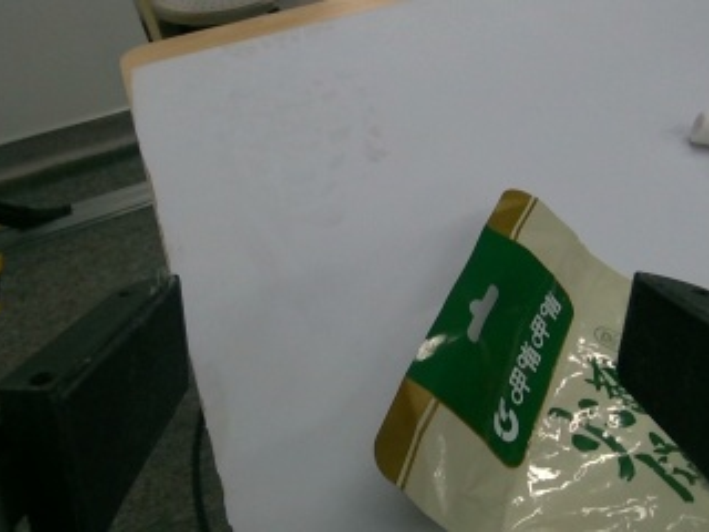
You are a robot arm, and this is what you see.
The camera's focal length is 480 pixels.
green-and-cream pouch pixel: (535, 389)
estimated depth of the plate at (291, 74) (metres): not in this picture
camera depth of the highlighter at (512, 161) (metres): not in the image
